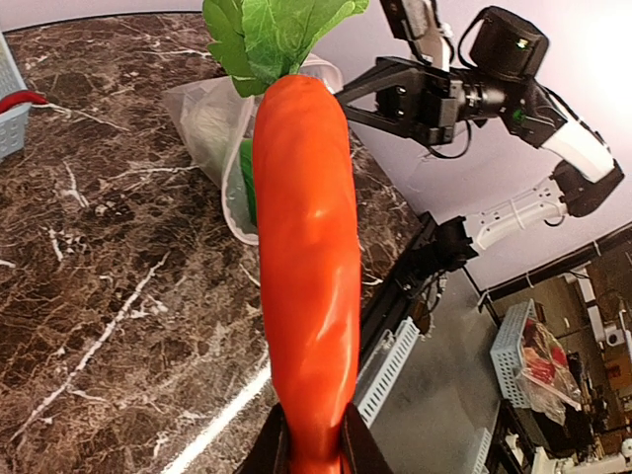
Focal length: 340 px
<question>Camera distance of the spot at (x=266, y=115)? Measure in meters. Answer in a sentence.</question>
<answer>The spot at (x=266, y=115) sits 0.129 meters from the camera.</answer>
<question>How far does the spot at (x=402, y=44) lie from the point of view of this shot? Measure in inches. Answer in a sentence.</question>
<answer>The distance from the camera to the spot at (x=402, y=44) is 27.2 inches.</answer>
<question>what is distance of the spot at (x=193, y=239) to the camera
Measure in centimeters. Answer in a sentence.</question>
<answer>Along the camera's viewing axis, the spot at (x=193, y=239) is 41.0 centimeters out.</answer>
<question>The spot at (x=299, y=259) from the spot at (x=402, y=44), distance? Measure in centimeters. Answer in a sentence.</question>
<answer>Measured point to point, the spot at (x=299, y=259) and the spot at (x=402, y=44) are 78.6 centimeters apart.</answer>
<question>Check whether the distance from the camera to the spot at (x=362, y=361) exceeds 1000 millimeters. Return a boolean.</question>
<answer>false</answer>
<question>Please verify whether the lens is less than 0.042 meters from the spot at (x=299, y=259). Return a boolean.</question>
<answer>false</answer>
